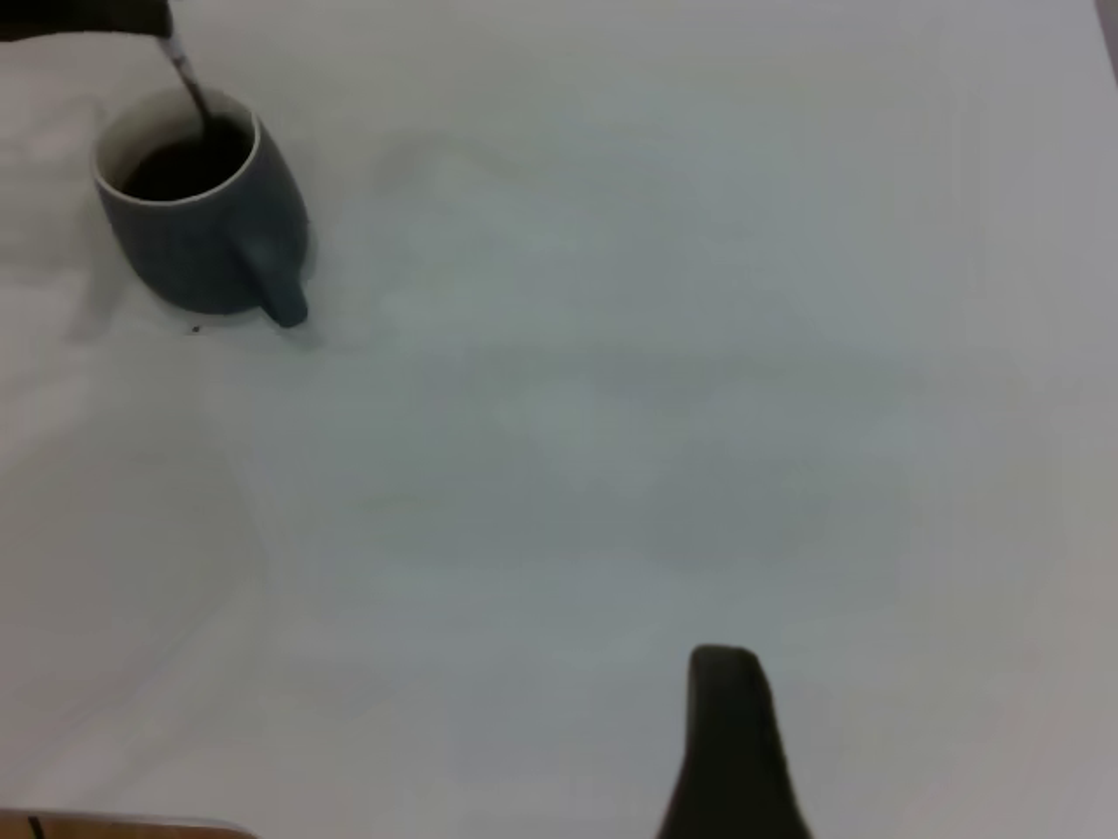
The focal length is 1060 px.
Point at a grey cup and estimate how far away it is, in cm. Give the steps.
Pixel: (219, 252)
Opposite edges: (126, 254), (291, 179)
Span in the image = sqrt((291 - 126)**2 + (254 - 179)**2) = 181 px
True span ~ 8.9 cm
Depth = focal length * true span / span in the image = 1060 * 8.9 / 181 = 52.1 cm
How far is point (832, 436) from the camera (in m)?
0.530
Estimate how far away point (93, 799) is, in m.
0.441
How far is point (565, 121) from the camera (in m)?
0.633
